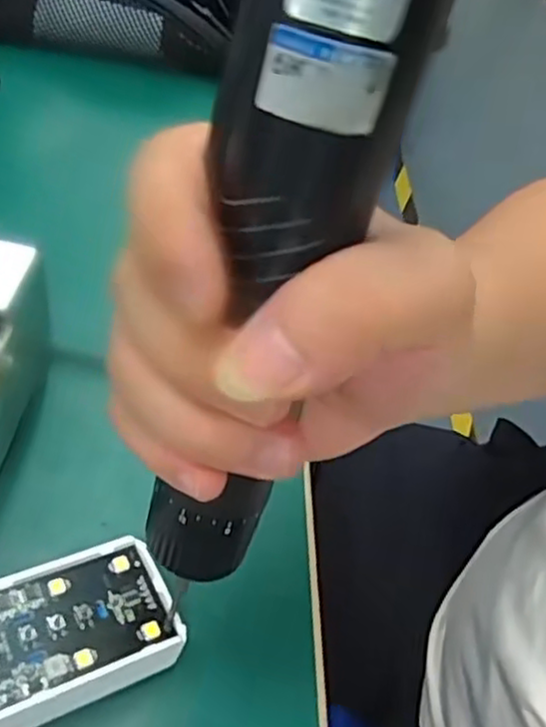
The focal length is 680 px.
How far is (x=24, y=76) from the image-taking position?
0.50 m

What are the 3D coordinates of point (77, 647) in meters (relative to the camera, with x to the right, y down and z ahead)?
(-0.069, 0.096, 0.238)

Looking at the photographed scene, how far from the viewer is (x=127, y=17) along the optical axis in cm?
49.2

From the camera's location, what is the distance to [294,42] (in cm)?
12.5

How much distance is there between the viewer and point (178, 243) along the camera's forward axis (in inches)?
5.70

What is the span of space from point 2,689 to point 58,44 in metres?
0.47

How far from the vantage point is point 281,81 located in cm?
12.9

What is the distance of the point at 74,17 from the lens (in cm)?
49.7

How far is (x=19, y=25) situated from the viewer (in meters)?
0.50

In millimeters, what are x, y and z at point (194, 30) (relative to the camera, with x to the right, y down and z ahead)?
(-63, -256, 495)

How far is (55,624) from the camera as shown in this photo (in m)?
0.24

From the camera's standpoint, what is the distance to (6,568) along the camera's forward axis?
280mm

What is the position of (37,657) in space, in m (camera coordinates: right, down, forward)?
(-0.081, 0.098, 0.231)
